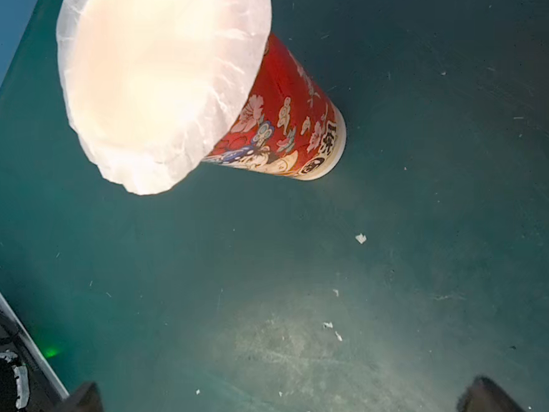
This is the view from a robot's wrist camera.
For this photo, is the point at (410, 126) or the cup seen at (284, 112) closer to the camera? the cup seen at (284, 112)
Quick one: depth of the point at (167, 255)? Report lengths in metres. 0.367 m
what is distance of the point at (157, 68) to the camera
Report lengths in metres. 0.158 m
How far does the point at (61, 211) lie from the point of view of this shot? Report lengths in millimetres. 440 mm
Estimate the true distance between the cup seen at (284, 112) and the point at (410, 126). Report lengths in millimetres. 116 mm
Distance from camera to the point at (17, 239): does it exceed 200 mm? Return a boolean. true
